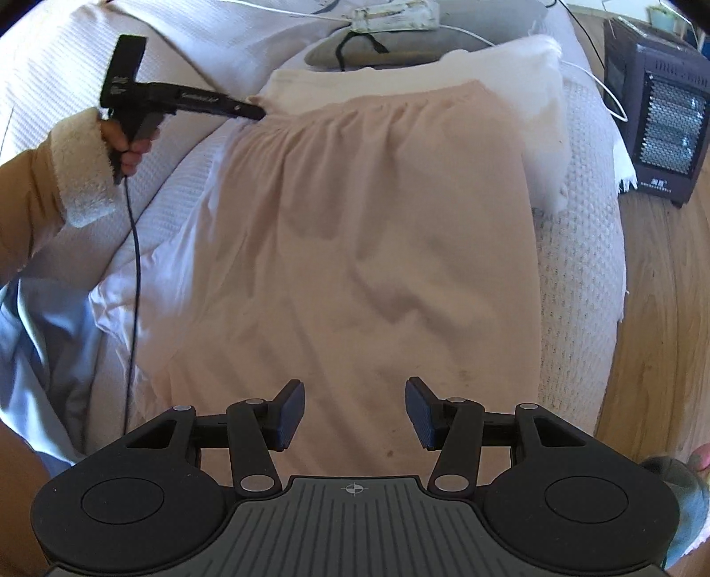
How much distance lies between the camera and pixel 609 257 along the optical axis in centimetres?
20.2

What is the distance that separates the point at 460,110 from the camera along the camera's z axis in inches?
7.31

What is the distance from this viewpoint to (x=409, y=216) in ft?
0.645

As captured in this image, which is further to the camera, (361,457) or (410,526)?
(361,457)

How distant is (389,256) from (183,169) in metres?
0.439

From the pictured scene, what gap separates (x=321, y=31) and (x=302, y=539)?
934mm

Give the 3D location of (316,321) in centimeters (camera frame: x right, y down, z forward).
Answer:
(-2.7, 0.8, 21.7)

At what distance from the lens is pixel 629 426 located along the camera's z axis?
0.399 metres

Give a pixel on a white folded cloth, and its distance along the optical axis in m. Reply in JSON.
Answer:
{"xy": [542, 89], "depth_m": 0.173}

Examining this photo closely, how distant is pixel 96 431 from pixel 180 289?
21.8cm

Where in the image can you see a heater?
[666,111]

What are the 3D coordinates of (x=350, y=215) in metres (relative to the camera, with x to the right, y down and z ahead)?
(-0.004, -0.063, 0.217)

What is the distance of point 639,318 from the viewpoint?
0.473 metres

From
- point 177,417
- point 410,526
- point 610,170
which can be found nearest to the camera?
point 410,526

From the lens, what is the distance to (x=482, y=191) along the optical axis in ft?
0.579

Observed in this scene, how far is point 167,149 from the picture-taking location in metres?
0.447

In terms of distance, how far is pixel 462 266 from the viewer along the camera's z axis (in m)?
0.181

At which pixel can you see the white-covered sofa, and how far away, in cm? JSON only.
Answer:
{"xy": [577, 275], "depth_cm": 18.8}

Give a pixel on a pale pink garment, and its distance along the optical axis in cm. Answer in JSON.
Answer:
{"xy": [377, 222], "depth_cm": 20.7}

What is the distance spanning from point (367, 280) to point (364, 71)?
0.869 feet

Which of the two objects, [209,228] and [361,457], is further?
[209,228]
